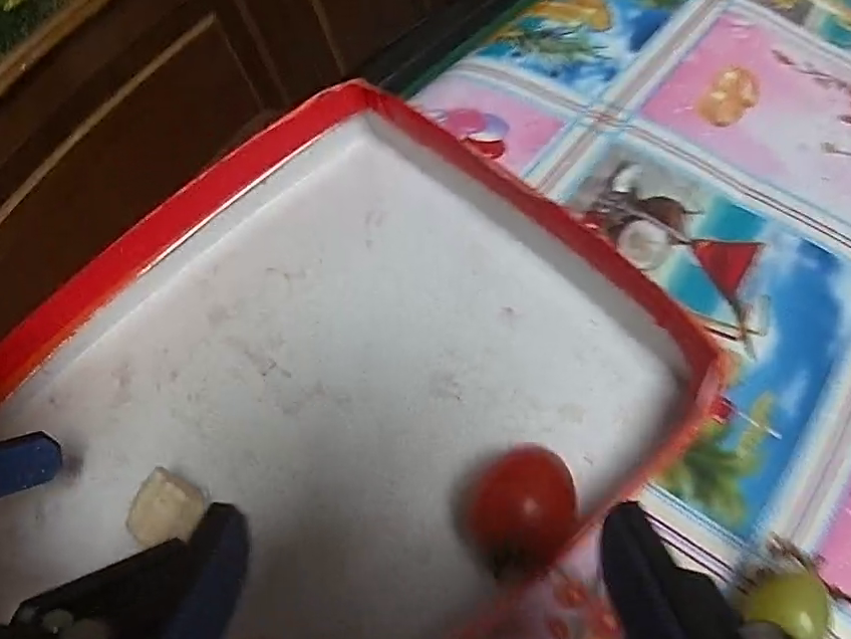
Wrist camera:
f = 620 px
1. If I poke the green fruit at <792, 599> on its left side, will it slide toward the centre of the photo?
no
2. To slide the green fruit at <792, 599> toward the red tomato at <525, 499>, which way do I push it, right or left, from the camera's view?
left
